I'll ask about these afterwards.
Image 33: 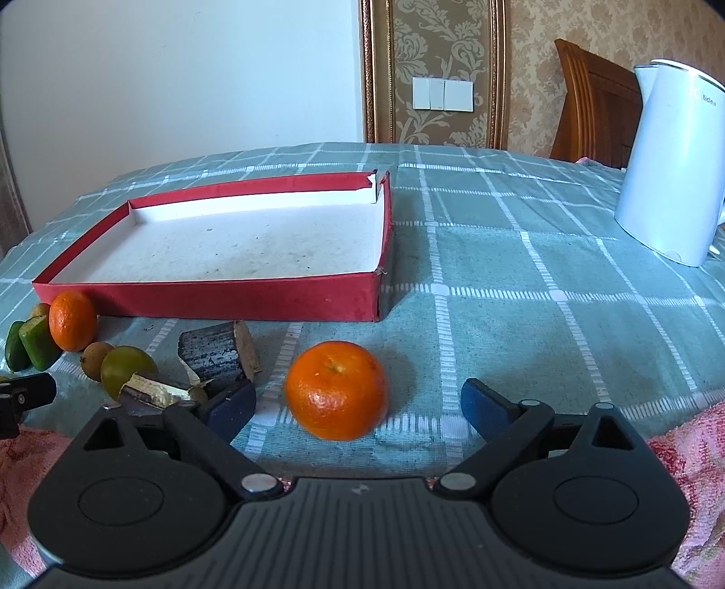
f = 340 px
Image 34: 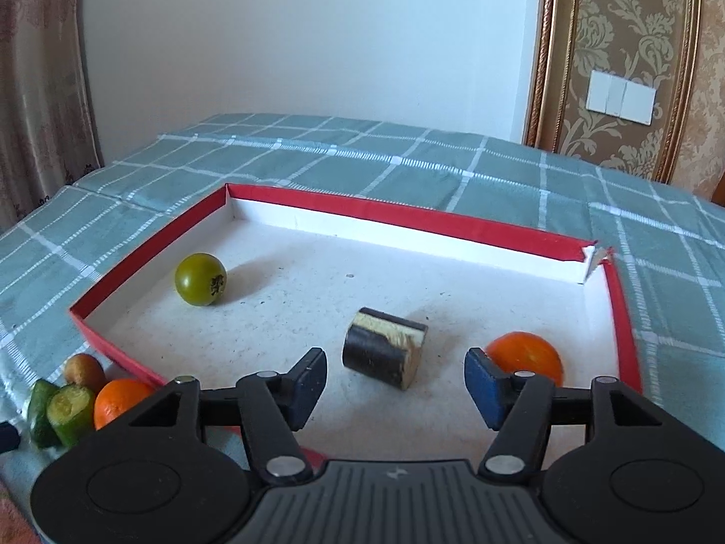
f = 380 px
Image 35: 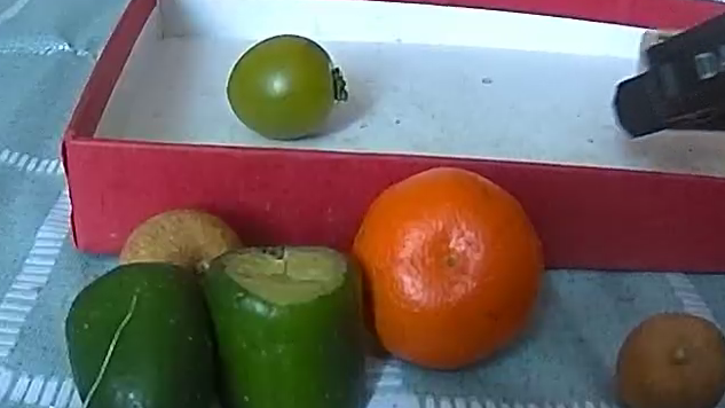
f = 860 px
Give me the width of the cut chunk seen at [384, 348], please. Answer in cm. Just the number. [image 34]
3.7

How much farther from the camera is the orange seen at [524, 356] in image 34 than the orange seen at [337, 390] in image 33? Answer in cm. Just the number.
3.7

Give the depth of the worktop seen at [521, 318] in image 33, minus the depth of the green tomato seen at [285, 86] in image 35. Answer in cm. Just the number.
-6.4

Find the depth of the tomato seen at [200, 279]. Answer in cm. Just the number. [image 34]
20.8

